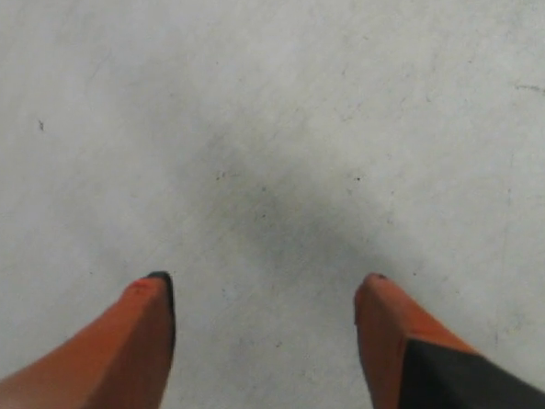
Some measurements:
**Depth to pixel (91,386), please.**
about 7.1 cm

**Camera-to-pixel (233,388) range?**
about 24.5 cm

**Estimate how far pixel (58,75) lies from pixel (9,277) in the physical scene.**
about 13.6 cm

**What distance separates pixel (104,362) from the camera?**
about 7.7 cm

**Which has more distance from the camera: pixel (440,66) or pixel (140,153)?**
pixel (140,153)

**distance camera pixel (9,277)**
about 29.7 cm

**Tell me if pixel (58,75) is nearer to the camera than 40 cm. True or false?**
true

